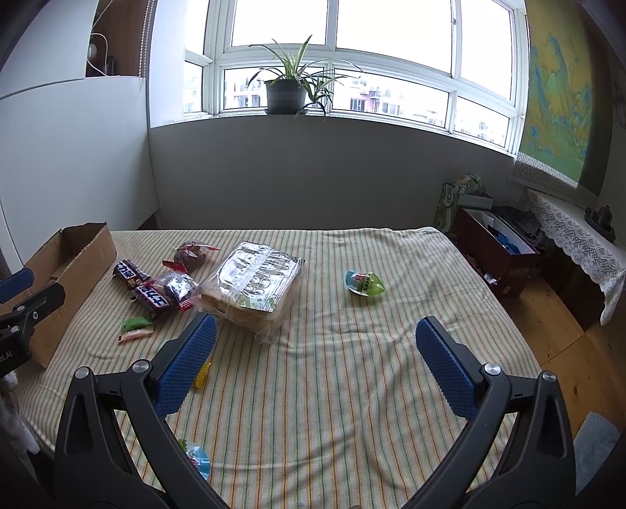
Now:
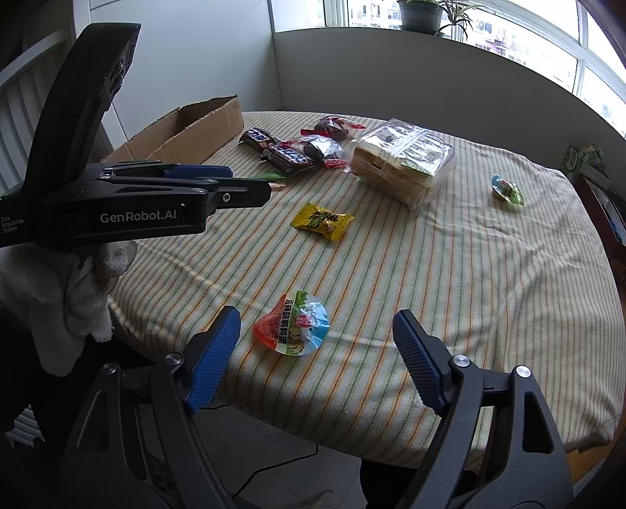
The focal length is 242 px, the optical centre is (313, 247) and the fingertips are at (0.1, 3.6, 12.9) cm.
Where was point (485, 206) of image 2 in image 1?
[341, 308]
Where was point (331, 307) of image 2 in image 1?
[209, 446]
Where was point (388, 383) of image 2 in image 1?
[272, 494]
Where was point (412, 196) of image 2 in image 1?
[259, 332]
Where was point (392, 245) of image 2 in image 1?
[248, 382]
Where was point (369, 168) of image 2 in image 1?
[215, 312]
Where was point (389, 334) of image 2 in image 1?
[261, 459]
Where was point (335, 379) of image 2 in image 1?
[230, 497]
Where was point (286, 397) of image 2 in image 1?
out of view
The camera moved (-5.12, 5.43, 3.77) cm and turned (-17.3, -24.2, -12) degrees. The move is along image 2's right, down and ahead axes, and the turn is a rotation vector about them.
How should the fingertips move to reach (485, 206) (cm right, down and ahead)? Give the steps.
Match in image 1: (341, 308)
Lens distortion: too large to triangulate
Estimated depth ~ 21.3 cm
Right of the camera ~ 18.9 cm
Down from the camera ~ -4.5 cm
From the fingertips = (right, down, depth) - fingertips = (18.9, -4.5, 21.3) - (0.1, 3.6, 12.9) = (18.8, -8.1, 8.4) cm
Between the fingers? no
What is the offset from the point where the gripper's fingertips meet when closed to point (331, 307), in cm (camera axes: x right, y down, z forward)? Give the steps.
Match in image 1: (209, 446)
Lens distortion: too large to triangulate
Estimated depth ~ 15.8 cm
Right of the camera = (x - centre x) * depth / focal length = (331 - 313) * 15.8 / 242 = 1.2 cm
Down from the camera = (y - centre y) * depth / focal length = (307 - 247) * 15.8 / 242 = 3.9 cm
From the fingertips = (right, down, depth) - fingertips = (1.2, 3.9, 15.8) - (0.1, 3.6, 12.9) = (1.1, 0.3, 2.9) cm
Between the fingers? no
